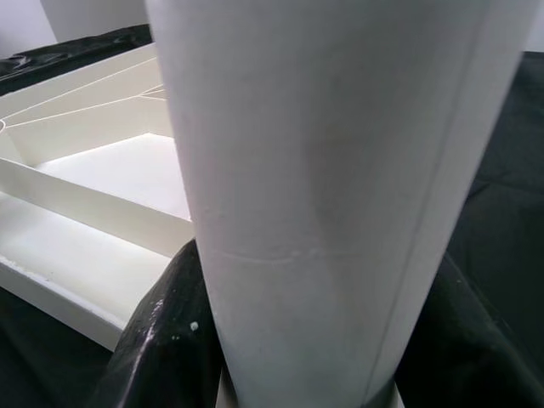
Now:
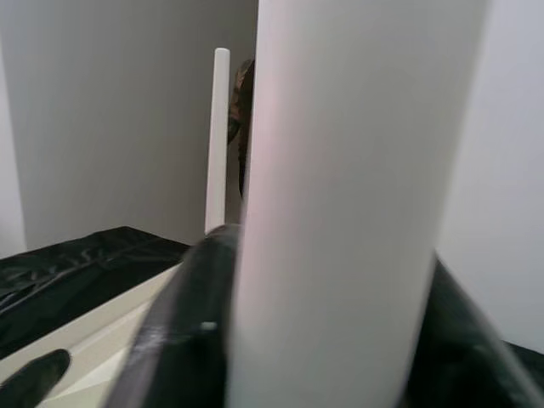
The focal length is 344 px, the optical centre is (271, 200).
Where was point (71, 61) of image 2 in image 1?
out of view
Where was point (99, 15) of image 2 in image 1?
out of view
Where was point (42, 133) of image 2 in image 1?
out of view
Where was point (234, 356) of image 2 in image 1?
moved
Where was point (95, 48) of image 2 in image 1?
out of view
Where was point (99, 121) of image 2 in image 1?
out of view
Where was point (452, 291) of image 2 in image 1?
on the gripper
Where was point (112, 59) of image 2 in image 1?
out of view
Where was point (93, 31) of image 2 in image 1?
out of view
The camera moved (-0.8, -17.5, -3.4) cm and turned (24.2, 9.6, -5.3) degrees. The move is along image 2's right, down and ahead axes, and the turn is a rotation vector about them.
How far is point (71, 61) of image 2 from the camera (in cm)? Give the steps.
In image 1: out of view, so can't triangulate
Estimated depth ≈ 81.5 cm
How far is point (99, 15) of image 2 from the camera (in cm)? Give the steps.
In image 1: out of view, so can't triangulate
Estimated depth ≈ 83.6 cm
